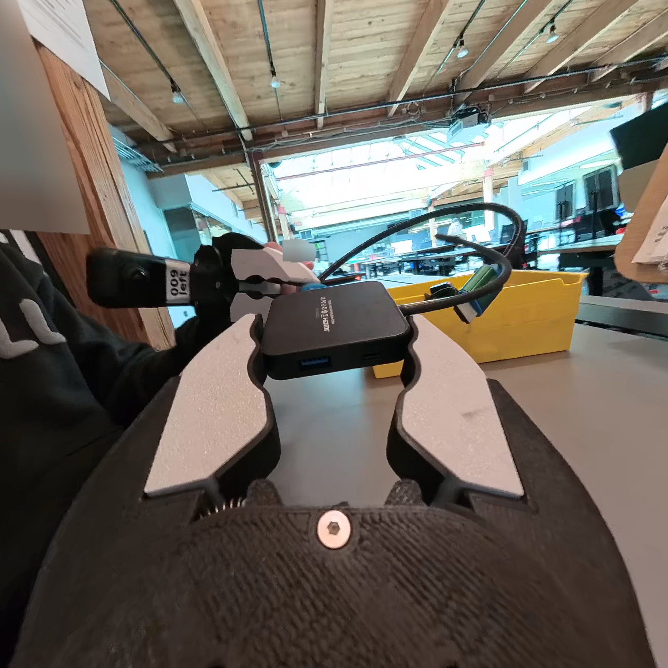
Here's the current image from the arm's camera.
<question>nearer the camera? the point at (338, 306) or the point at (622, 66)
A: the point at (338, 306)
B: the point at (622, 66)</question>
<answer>A</answer>
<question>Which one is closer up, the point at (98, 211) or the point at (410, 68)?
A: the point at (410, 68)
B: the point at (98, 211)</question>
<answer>B</answer>
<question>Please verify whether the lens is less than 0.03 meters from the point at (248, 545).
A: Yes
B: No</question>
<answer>B</answer>
